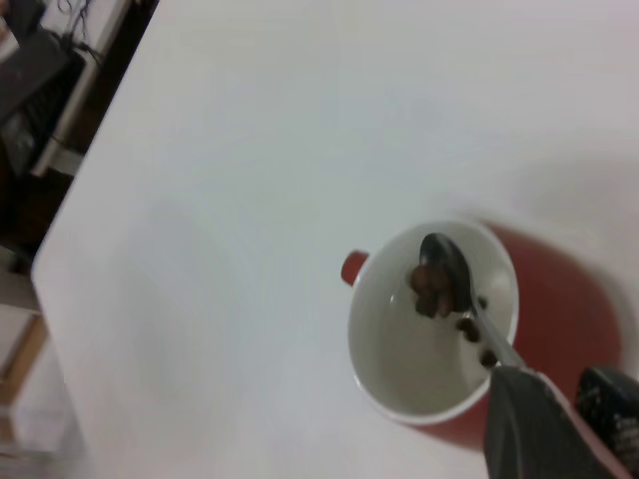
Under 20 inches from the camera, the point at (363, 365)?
Yep.
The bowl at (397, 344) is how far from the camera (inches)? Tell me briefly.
Its depth is about 9.6 inches.
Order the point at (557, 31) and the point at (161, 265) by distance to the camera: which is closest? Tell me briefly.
The nearer one is the point at (557, 31).
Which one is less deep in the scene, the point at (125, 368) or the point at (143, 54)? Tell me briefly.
The point at (125, 368) is closest.
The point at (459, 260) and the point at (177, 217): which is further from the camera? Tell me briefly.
Farther: the point at (177, 217)
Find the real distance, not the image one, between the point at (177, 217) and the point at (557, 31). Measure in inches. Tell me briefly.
Around 14.3 inches, point to point.
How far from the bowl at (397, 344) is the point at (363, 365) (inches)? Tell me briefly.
0.7 inches or so.
